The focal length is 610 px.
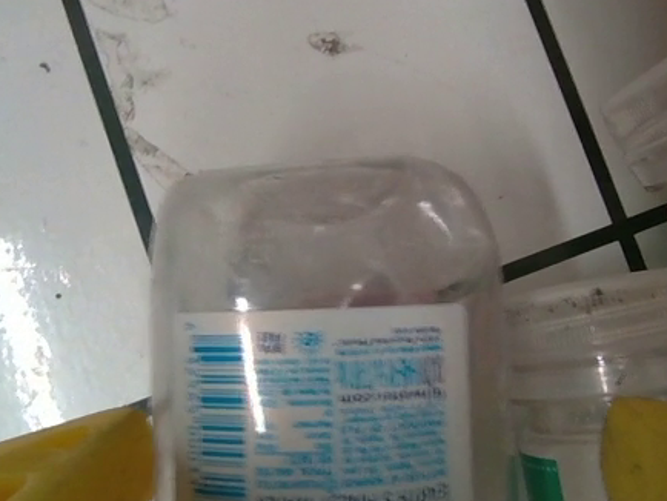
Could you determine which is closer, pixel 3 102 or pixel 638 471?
pixel 638 471

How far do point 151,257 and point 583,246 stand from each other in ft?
0.315

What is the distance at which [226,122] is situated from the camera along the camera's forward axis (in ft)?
0.443

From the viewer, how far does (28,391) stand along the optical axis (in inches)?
5.29

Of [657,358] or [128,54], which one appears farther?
[128,54]

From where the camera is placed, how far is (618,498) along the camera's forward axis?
0.089 meters

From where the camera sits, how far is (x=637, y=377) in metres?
0.101

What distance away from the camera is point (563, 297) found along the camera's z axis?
10.5cm

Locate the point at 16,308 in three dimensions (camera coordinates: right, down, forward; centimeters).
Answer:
(-6.8, 1.2, 13.5)

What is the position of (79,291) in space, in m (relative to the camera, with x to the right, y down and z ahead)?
(-0.055, 0.009, 0.135)

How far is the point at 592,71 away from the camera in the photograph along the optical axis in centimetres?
13.5

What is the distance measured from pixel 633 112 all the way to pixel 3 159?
128 mm

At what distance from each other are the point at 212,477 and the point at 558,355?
6.2 centimetres

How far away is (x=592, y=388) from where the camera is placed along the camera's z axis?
102 mm

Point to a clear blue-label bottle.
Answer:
[323,404]

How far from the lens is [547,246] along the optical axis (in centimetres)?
13.5

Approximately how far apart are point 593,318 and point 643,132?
32 mm

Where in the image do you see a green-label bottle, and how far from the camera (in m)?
(607,358), 0.102 m

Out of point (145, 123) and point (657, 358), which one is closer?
point (657, 358)
